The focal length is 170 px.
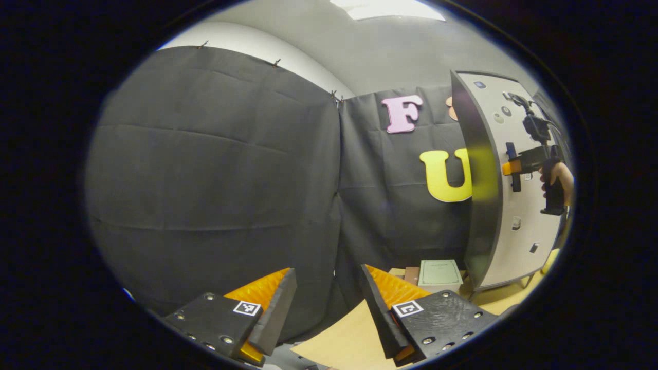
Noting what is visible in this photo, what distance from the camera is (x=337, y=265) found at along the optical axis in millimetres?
1000

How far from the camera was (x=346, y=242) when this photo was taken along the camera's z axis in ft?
3.242

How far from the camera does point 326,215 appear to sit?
0.936 meters

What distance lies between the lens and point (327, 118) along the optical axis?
109.4 centimetres

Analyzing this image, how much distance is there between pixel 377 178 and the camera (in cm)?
96.6

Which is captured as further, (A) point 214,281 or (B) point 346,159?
(B) point 346,159

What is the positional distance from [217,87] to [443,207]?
50.90 inches

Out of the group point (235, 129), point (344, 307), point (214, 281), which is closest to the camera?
point (214, 281)

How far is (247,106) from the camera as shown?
0.600 metres

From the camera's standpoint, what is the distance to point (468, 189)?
24.69 inches

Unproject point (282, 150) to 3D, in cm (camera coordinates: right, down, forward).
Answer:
(-21.9, -19.8, 75.2)

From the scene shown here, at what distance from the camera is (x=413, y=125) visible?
88.2cm

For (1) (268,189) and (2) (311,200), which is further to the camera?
(2) (311,200)

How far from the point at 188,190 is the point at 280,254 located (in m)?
0.489

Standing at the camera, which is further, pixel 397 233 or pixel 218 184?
pixel 397 233

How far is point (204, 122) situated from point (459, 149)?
1.236 metres

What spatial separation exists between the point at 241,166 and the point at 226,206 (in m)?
0.184

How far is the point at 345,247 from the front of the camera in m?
0.989

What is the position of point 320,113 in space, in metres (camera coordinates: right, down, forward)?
(-0.059, -0.578, 1.038)

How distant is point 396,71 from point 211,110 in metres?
2.586

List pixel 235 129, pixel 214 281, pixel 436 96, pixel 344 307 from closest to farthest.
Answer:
pixel 214 281, pixel 235 129, pixel 436 96, pixel 344 307

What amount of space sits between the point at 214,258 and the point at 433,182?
3.580 ft

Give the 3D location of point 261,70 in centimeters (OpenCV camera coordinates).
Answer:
(-38.2, -75.8, 65.3)
